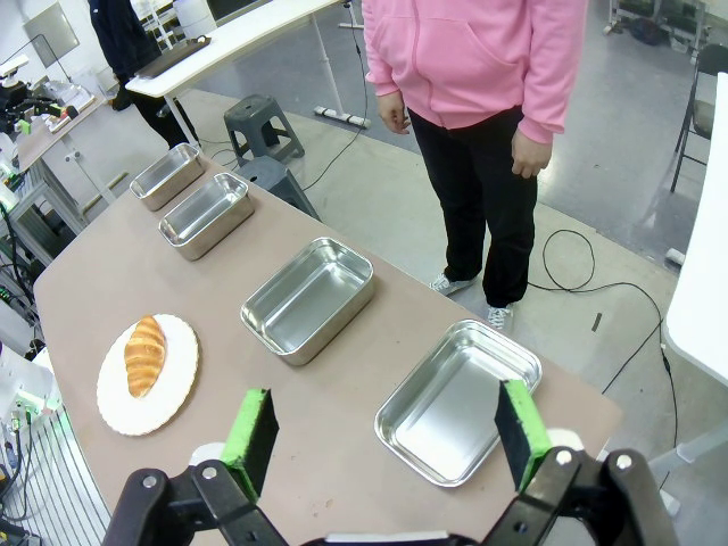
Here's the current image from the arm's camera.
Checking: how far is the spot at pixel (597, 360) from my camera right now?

1.3 m

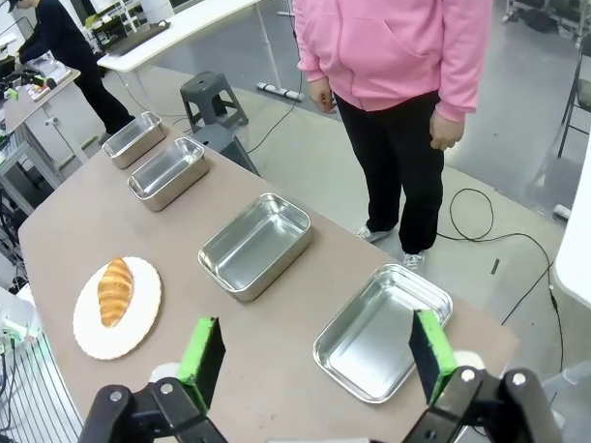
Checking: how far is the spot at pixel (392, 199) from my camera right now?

1.4 m

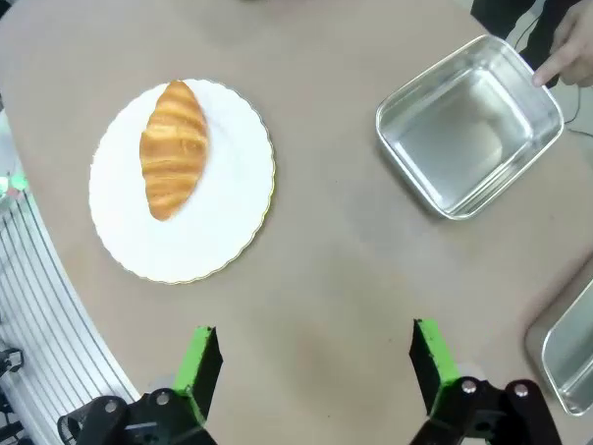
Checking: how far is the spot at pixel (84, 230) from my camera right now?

0.4 m

